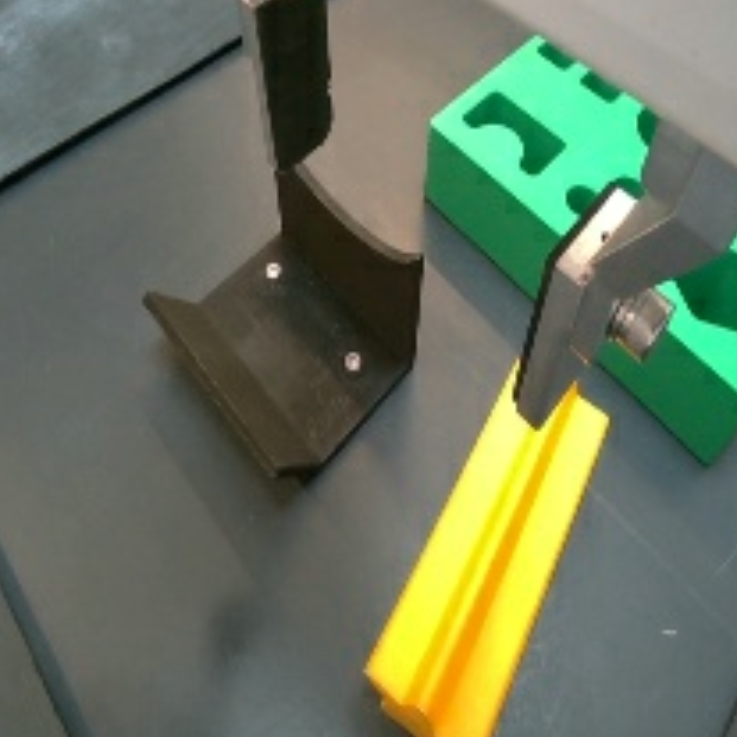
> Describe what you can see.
Your gripper's fingers are above a dark grey surface holding a black bracket with two screws, a long yellow grooved bar and a green block with shaped cutouts.
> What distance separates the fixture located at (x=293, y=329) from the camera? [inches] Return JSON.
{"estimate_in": 13.7}
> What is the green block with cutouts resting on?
The green block is on the dark grey surface.
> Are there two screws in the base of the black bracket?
Yes, there are two.
